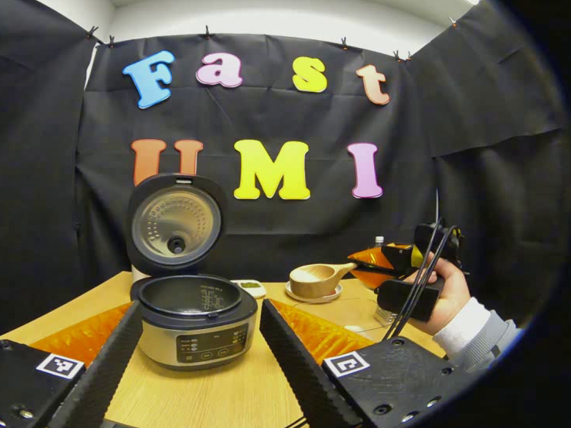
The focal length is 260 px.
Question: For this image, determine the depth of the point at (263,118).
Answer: Roughly 41.7 in from the viewpoint.

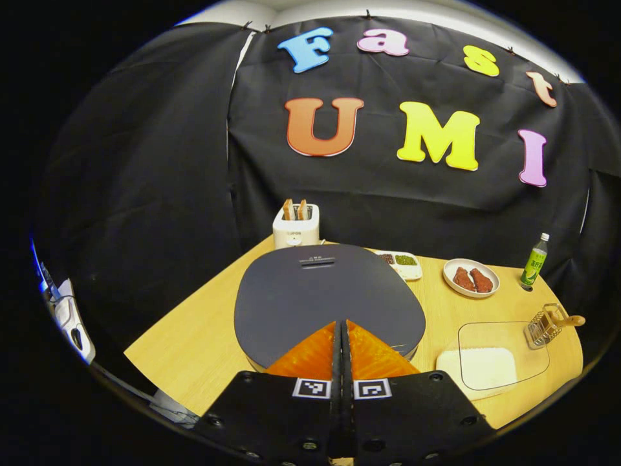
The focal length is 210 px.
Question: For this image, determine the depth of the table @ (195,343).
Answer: Roughly 12.1 in from the viewpoint.

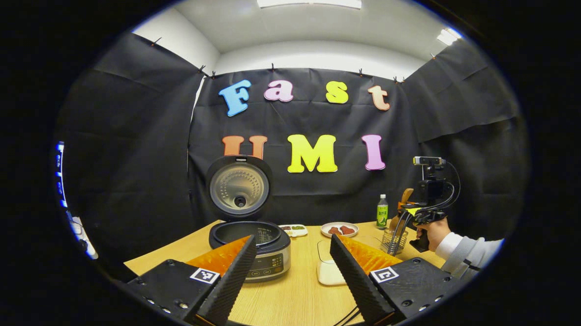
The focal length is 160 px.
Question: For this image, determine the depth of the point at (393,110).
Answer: Roughly 38.6 in from the viewpoint.

